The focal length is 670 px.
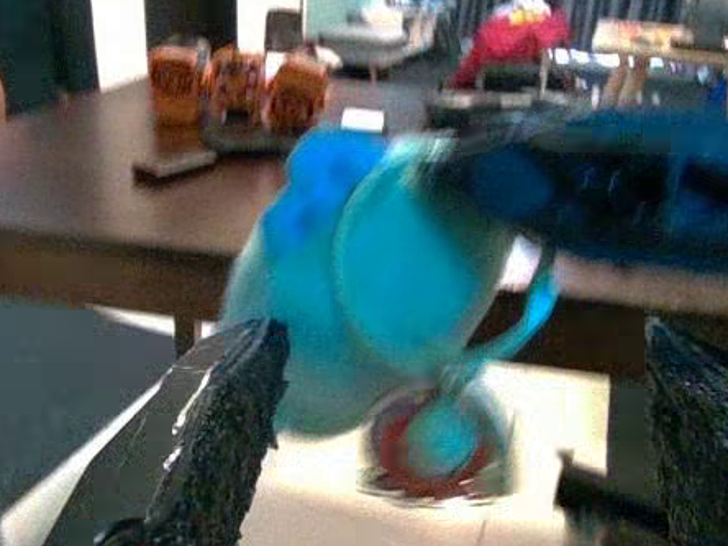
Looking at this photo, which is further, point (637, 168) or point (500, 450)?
point (500, 450)

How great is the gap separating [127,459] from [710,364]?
0.076 m

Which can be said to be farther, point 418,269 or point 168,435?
point 418,269

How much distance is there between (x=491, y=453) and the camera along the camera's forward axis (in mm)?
146

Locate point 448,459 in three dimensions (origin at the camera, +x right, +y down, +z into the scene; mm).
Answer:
(18, 39, 142)

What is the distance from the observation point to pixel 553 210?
11.8 centimetres

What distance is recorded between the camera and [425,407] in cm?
14.0

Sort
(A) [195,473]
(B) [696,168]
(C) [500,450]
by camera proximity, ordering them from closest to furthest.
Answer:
(A) [195,473] → (B) [696,168] → (C) [500,450]

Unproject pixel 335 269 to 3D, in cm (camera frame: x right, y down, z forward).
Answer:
(-0.5, -0.1, 12.7)

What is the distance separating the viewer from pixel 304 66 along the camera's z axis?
74.0 cm

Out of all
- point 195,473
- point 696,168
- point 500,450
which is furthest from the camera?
point 500,450

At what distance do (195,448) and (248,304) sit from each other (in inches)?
2.44

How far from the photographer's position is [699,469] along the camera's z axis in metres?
0.088

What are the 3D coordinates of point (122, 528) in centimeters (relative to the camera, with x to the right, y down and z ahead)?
(-2.4, 2.5, 6.8)

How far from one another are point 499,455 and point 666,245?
0.060 meters

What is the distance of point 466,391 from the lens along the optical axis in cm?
14.5

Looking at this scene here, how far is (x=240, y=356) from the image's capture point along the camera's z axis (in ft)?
0.313

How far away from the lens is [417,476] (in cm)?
14.1

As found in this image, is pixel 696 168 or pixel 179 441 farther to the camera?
pixel 696 168

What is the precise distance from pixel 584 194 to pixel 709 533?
0.182ft

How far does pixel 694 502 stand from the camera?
89 millimetres

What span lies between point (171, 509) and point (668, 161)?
0.295 feet

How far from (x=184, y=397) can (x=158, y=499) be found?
1.6cm
